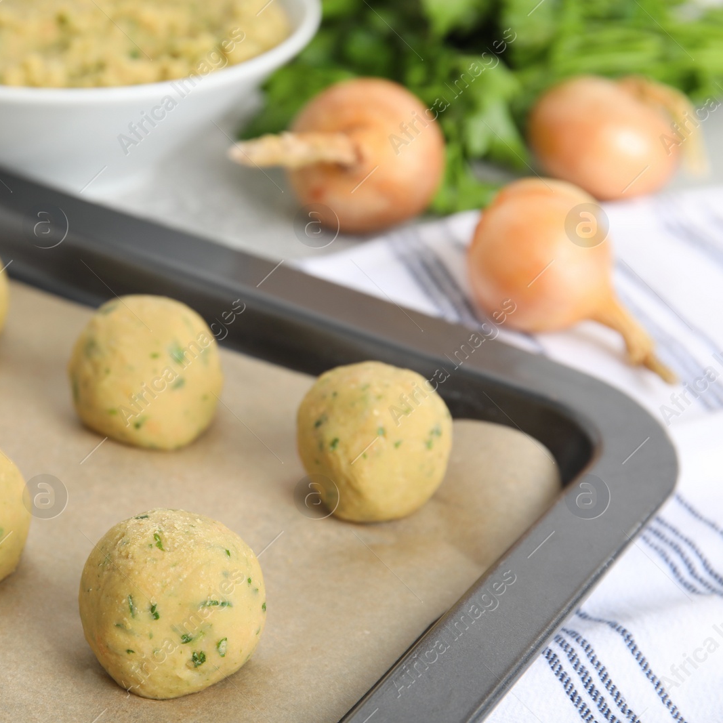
Operator: From where this photo was taken, how far away is the falafel ball with green herb flecks near <173, 603>? Reply in plain English.
Robot: The camera is 329 mm from the falafel ball with green herb flecks near <173, 603>.
Operator: Is the spot at pixel <701, 492> nearer the camera than the spot at pixel <657, 298> is?
Robot: yep
Operator: How far into the scene is the spot at pixel <102, 114>, counting from the camera? Reply in plain English.
Robot: 463 mm, roughly.
Operator: How far off is the spot at pixel <545, 272> from whoever took this picture? Reply in plain English.
Robot: Approximately 444 mm.
